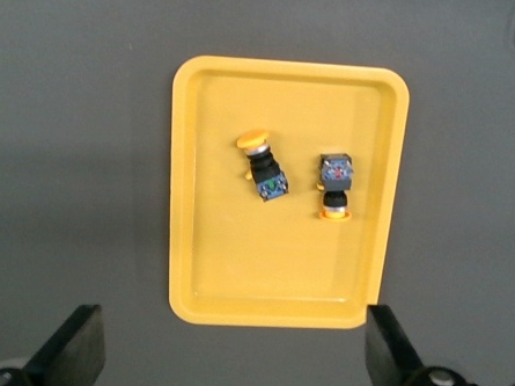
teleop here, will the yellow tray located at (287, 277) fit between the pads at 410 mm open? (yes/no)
Yes.
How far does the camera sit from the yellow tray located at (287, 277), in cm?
Approximately 59.2 cm.
